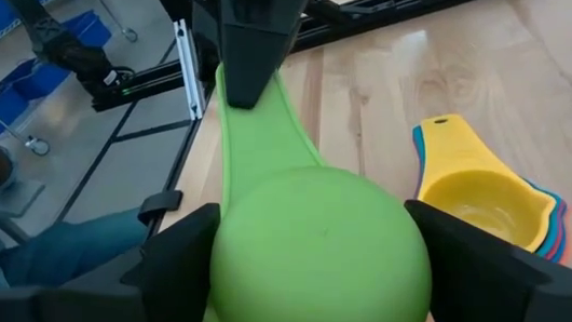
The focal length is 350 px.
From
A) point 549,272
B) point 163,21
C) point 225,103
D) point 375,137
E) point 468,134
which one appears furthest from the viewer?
point 163,21

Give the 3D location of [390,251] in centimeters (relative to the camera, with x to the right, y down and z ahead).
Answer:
(2.2, 1.9, 7.4)

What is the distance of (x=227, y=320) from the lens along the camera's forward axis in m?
0.07

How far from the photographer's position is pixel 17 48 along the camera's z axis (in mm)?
2946

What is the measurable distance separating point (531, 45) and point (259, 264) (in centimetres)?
40.4

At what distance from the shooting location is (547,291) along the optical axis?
5.8 cm

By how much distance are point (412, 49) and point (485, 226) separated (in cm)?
27.3

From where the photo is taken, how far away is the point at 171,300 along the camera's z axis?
2.75 inches

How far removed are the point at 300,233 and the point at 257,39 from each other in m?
0.09

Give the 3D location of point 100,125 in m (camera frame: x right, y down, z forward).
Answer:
(-1.443, -0.273, 2.658)

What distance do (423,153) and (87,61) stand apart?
59.0cm

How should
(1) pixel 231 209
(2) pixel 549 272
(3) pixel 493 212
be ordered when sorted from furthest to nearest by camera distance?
(3) pixel 493 212, (1) pixel 231 209, (2) pixel 549 272

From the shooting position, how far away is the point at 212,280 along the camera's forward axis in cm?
8.3

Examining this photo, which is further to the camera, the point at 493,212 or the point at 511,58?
the point at 511,58

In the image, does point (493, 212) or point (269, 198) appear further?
point (493, 212)

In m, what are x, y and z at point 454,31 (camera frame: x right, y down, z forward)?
(0.200, -0.153, 0.418)

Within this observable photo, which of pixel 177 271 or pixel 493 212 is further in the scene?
pixel 493 212

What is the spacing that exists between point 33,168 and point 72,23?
1380 mm

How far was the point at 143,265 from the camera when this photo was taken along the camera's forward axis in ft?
0.21

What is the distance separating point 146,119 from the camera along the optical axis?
244.0 cm

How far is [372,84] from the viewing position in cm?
41.0

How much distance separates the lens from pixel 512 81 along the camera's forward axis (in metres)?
0.34

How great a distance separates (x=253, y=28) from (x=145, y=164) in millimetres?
2072
